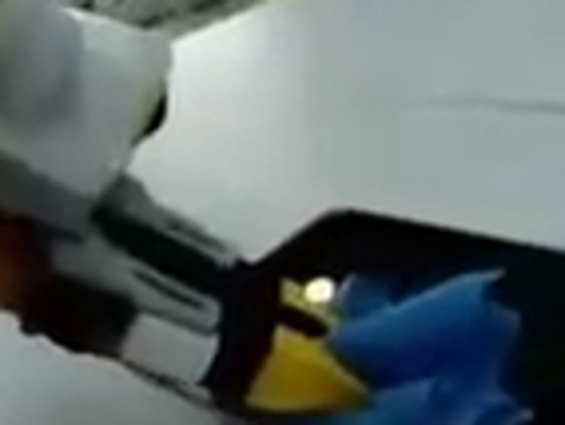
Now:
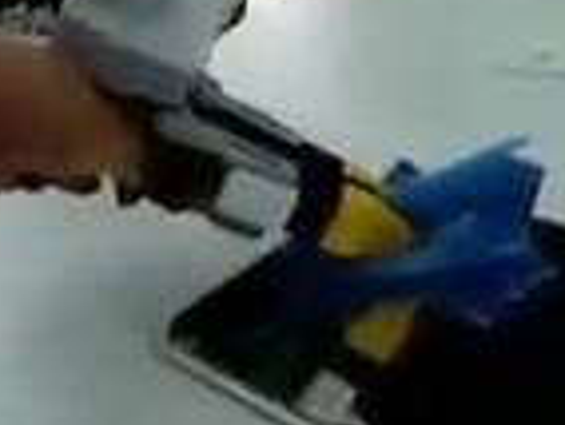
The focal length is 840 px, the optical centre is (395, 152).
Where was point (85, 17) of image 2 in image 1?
moved
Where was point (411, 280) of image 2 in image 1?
moved
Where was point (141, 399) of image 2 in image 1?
[118, 413]
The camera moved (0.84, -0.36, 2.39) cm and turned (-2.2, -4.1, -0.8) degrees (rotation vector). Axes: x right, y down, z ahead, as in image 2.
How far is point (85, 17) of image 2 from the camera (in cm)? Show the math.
In image 1: it moved, so can't triangulate
Estimated depth ~ 32.4 cm
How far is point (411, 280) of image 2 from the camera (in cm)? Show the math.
In image 1: it moved, so can't triangulate
Estimated depth ~ 36.3 cm
